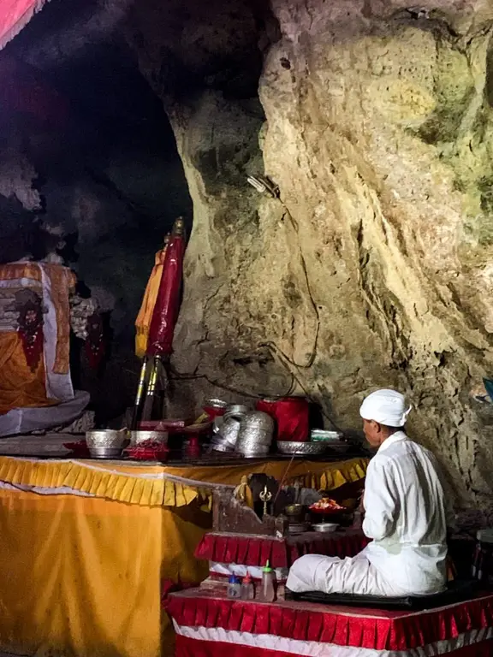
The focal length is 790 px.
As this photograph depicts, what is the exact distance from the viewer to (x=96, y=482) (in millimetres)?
5027

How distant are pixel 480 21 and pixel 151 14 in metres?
3.73

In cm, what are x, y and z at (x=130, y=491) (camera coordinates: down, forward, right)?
(100, 486, -71)

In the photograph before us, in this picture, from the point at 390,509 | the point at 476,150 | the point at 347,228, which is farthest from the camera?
the point at 347,228

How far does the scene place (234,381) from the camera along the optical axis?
25.0 feet

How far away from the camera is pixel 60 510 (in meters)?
5.32

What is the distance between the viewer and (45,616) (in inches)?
208

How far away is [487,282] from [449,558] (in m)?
1.84

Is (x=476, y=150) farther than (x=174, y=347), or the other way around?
(x=174, y=347)

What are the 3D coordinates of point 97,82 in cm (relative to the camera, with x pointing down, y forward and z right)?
(-293, 942, -178)

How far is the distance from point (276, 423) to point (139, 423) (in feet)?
3.73

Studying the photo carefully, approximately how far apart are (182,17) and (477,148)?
3.56 meters

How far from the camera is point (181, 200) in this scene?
397 inches

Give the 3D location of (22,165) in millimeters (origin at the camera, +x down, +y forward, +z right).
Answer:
(-1989, 9664, -2730)

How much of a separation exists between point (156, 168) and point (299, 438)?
476 centimetres

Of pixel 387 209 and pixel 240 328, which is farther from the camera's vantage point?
pixel 240 328

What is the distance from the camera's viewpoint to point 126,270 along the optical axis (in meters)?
10.5

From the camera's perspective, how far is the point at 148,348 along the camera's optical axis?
25.8 ft

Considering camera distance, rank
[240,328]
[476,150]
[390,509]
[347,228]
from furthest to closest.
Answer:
1. [240,328]
2. [347,228]
3. [476,150]
4. [390,509]

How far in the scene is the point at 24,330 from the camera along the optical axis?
845 cm

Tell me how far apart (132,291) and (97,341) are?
136 centimetres

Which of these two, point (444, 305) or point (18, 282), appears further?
point (18, 282)

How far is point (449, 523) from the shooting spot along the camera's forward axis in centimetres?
647
